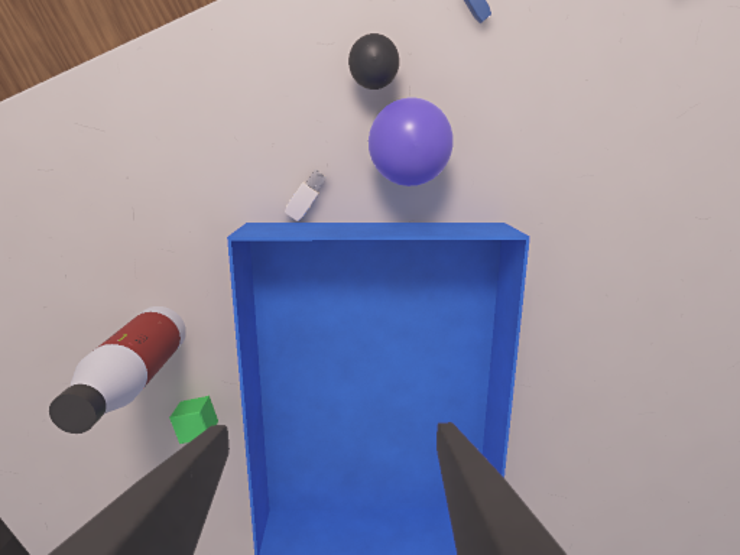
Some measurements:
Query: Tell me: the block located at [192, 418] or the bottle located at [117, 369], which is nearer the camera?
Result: bottle
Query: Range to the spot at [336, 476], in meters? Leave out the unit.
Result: 0.485
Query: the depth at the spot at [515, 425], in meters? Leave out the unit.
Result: 0.477
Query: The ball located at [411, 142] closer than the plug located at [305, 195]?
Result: yes
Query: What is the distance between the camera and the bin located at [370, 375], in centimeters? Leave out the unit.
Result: 45.2
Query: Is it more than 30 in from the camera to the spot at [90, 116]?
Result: no
